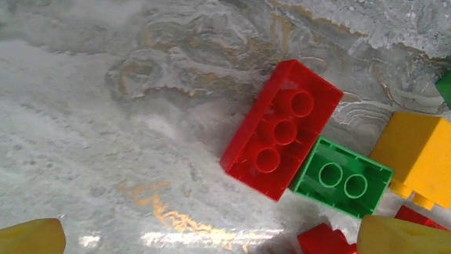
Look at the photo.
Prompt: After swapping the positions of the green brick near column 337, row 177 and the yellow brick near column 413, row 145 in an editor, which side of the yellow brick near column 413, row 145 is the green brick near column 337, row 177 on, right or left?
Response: right

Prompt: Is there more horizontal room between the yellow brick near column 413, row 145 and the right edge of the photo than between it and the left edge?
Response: no

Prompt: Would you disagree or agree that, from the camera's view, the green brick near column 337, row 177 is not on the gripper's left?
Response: agree

